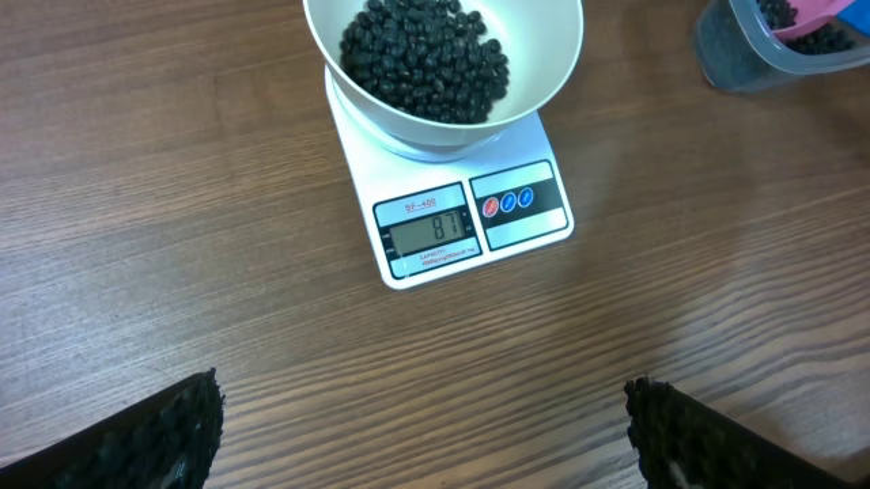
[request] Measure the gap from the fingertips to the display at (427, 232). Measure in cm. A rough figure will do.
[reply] My estimate: 22 cm.
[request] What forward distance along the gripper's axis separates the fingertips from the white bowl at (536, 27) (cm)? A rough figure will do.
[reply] Close to 27 cm.
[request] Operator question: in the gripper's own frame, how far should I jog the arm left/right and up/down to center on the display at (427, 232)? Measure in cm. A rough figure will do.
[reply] In the gripper's frame, pointing the fingers straight at the display at (427, 232) calls for a shift of 1 cm to the left and 6 cm down.
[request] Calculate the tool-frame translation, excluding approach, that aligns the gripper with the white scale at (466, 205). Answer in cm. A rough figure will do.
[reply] You'd move 2 cm to the right and 4 cm down.
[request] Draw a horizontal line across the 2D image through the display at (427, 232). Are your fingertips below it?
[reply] Yes.
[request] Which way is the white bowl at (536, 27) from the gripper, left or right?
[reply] right
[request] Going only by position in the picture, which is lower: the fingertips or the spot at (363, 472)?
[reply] The spot at (363, 472) is lower in the picture.
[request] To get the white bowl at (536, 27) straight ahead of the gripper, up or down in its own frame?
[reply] For pointing at the white bowl at (536, 27), the required vertical shift in gripper coordinates is up.
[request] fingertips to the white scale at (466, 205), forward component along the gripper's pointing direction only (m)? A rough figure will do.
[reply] Roughly 0.23 m ahead of the tips.
